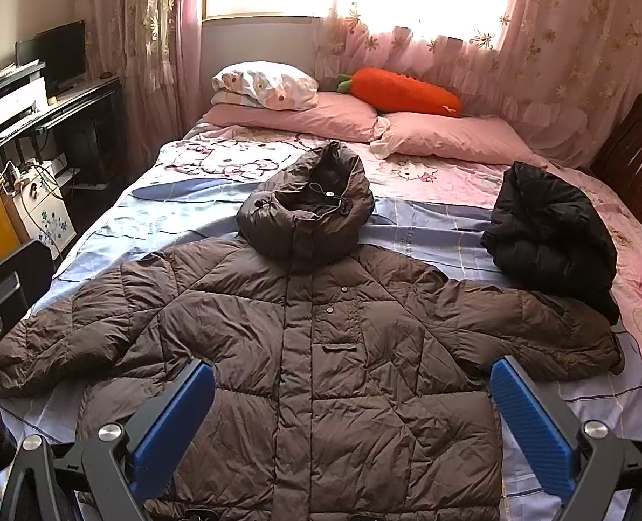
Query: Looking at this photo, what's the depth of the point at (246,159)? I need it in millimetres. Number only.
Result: 973
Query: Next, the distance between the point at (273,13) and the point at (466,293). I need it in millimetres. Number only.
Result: 1476
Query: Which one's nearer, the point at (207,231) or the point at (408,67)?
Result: point at (207,231)
